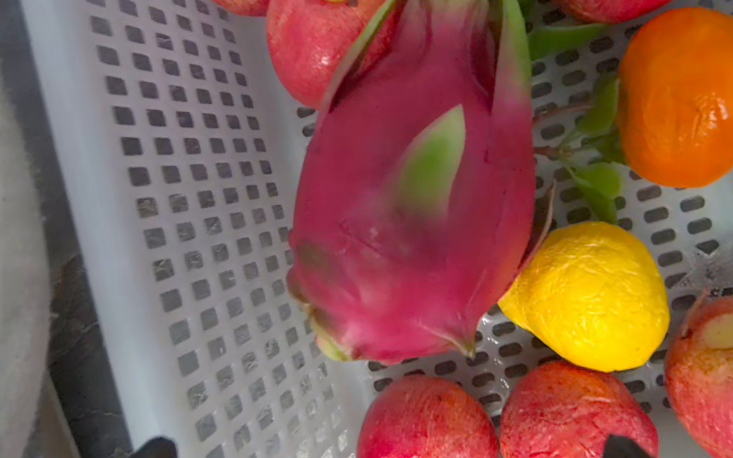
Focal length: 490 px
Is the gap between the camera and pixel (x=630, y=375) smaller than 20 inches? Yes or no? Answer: Yes.
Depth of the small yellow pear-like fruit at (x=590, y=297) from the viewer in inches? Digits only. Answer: 6.9
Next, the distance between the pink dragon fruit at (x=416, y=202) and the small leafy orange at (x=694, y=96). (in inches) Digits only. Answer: 4.0
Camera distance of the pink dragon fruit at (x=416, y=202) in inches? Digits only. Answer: 5.6
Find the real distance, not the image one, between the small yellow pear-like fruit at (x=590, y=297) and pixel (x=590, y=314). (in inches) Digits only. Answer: 0.2
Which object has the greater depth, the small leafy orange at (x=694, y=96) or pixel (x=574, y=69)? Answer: pixel (x=574, y=69)
